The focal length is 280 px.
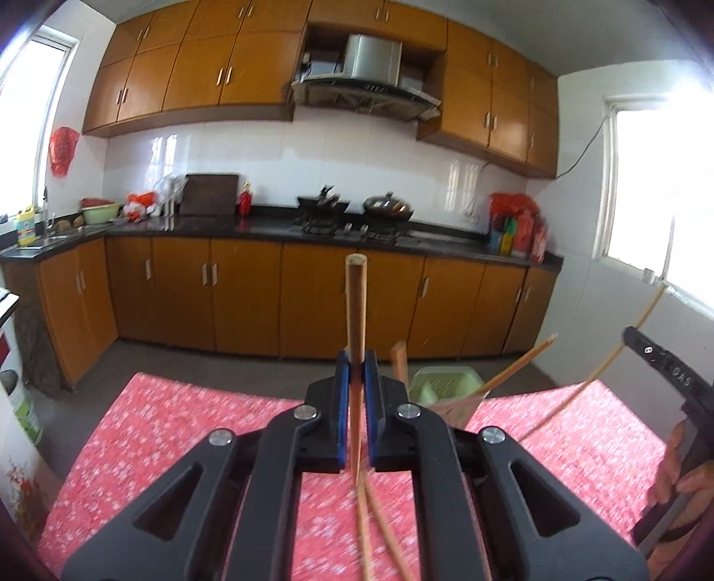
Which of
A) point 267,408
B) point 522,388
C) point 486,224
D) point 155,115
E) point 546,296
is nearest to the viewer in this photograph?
point 267,408

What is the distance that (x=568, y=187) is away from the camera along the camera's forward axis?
1.52 m

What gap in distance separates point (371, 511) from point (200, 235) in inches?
53.80

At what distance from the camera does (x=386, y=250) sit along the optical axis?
1407 millimetres

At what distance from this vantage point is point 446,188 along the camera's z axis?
1.91 metres

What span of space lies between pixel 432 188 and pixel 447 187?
0.13 metres

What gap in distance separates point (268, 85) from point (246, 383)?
1657mm

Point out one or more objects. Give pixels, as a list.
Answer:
- chopstick [356,308]

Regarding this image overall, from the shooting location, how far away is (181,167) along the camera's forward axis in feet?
5.05

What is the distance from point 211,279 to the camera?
4.260 ft

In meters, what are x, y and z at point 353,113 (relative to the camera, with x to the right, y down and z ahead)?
(-0.021, -1.243, 1.625)

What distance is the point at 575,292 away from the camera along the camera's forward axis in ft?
4.95

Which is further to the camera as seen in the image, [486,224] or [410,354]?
[486,224]

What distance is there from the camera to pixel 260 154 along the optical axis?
5.335 ft

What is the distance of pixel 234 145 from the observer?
1.57 metres

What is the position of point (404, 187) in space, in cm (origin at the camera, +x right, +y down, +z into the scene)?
(35.3, -75.4, 186.6)

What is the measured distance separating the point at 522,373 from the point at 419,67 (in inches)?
95.74

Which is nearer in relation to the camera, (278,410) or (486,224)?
(278,410)
